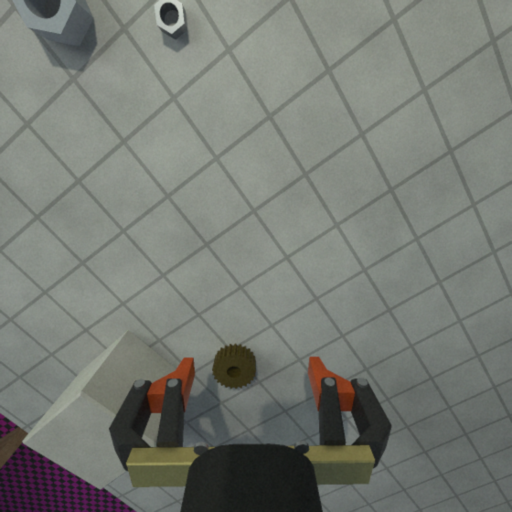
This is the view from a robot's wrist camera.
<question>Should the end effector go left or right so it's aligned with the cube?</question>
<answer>Left.</answer>
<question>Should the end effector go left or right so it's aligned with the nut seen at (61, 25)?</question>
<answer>Left.</answer>
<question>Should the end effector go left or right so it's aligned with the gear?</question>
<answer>Left.</answer>
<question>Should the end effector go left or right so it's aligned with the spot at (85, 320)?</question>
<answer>Left.</answer>
